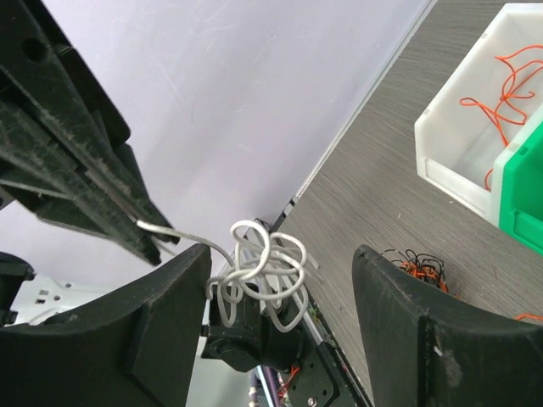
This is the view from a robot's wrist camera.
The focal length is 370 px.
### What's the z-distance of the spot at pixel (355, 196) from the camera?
0.54m

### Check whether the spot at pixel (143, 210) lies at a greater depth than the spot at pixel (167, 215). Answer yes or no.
No

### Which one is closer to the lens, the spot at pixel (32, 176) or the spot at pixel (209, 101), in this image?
The spot at pixel (32, 176)

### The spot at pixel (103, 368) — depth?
0.06m

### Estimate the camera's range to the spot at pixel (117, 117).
0.19m

